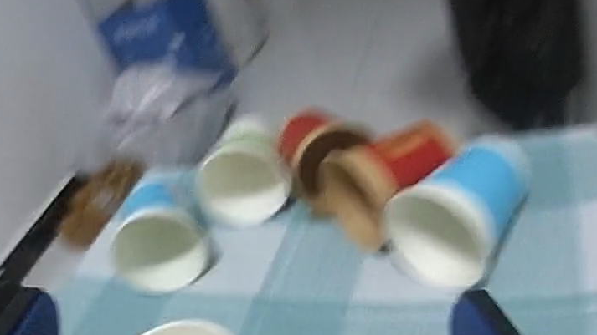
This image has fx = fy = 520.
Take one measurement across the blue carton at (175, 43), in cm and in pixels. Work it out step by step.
Real size ~ 33.8 cm
Edge pixels: (118, 66), (215, 28)
Size in pixels = sqrt((215 - 118)**2 + (66 - 28)**2) = 104 px
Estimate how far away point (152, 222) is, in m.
0.380
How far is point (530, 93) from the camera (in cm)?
55.7
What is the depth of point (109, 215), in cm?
118.5
